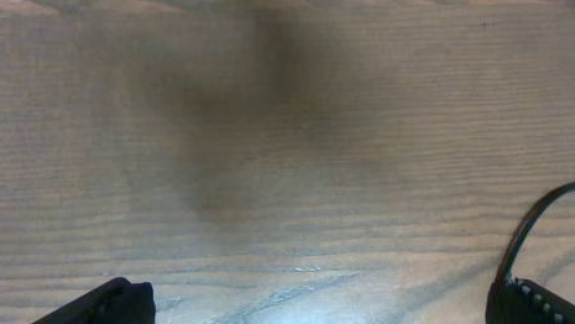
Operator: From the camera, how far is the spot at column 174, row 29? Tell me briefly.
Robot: I'd say 27 centimetres.
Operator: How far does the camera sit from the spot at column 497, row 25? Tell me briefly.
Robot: Around 29 centimetres.
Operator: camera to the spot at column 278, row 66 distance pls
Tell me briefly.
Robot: Its depth is about 27 centimetres.
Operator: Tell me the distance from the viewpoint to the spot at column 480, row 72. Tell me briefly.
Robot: Estimated at 28 centimetres.
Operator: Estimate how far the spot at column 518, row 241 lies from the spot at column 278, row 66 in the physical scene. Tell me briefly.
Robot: Roughly 20 centimetres.
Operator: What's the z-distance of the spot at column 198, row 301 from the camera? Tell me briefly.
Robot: Depth: 24 centimetres.
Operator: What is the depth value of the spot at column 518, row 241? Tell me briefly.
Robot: Approximately 26 centimetres.
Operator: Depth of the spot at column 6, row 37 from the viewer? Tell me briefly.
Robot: I'd say 26 centimetres.
